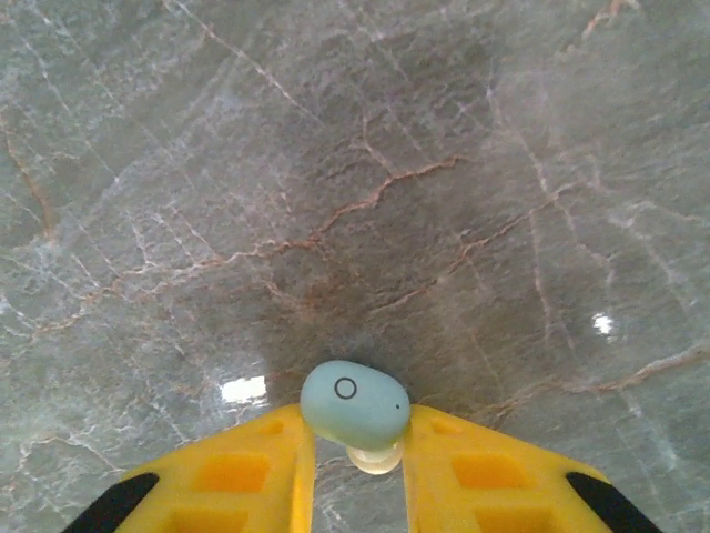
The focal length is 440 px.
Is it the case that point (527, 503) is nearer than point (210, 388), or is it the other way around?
point (527, 503)

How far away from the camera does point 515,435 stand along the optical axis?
0.093 meters

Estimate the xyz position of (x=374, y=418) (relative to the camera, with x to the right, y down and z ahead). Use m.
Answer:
(0.003, 0.029, 0.082)

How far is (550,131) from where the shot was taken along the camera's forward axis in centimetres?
7.1

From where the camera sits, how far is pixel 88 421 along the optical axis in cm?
10.4

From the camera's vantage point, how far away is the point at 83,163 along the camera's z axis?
0.267ft

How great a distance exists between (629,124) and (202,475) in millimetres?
88

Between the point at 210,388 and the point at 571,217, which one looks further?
the point at 210,388

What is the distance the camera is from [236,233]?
8.3 cm

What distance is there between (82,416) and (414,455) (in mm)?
81

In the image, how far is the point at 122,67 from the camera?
2.94 inches

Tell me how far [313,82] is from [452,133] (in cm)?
2.5

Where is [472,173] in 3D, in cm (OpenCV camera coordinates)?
(1.9, -1.5, 7.5)

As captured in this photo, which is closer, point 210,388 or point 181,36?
point 181,36

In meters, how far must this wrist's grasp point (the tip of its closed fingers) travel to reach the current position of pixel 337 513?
0.030

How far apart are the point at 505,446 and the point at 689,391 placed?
0.142 ft

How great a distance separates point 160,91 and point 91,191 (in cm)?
2.5

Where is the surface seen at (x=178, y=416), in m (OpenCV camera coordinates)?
(-0.042, 0.036, 0.101)

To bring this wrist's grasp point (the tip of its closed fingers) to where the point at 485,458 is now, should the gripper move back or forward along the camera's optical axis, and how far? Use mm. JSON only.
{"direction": "back", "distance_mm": 22}

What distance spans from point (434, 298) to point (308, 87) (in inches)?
1.74

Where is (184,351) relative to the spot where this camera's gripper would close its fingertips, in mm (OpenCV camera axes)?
(-38, -16, 1)

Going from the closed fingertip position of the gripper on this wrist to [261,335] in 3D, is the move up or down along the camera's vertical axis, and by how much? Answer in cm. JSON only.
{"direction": "up", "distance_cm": 2.0}

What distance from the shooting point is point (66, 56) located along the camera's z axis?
0.246ft

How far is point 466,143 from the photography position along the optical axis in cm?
7.3

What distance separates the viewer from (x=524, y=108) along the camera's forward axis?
0.231ft
